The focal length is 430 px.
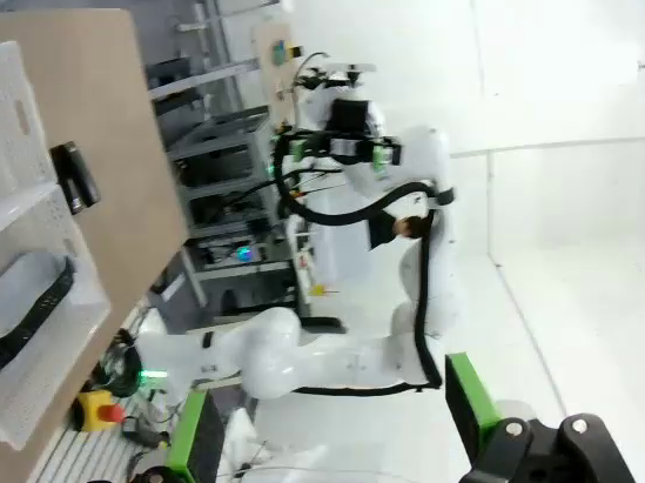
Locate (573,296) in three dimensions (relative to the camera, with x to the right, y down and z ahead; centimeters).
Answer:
(211.2, 43.9, 312.9)

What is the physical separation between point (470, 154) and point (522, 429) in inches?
150.22

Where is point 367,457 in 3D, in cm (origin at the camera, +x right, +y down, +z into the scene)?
(12.9, 60.5, 108.7)

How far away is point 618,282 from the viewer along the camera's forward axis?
3081 millimetres

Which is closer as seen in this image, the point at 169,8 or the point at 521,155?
the point at 169,8

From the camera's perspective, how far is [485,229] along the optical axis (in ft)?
12.813

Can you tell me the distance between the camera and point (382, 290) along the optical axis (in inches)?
142.31

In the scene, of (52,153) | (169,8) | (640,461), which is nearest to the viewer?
(52,153)

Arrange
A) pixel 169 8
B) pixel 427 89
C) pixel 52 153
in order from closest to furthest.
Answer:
pixel 52 153, pixel 169 8, pixel 427 89

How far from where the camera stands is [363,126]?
58.1 cm

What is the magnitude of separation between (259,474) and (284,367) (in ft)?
1.155

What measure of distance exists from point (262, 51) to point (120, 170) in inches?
60.80

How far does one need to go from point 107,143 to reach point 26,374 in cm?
46.7

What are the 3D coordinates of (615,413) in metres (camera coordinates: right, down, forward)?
(1.862, 1.052, 2.086)

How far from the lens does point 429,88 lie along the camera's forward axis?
3.415m

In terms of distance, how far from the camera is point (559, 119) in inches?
130.89

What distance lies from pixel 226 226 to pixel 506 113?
2567 mm

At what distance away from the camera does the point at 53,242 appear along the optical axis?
0.525 metres

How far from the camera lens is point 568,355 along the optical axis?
2.629 m

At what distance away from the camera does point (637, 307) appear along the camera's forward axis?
2.774m

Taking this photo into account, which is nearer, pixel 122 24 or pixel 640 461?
pixel 122 24

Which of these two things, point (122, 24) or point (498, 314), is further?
point (498, 314)

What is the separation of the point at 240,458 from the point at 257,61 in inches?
73.27
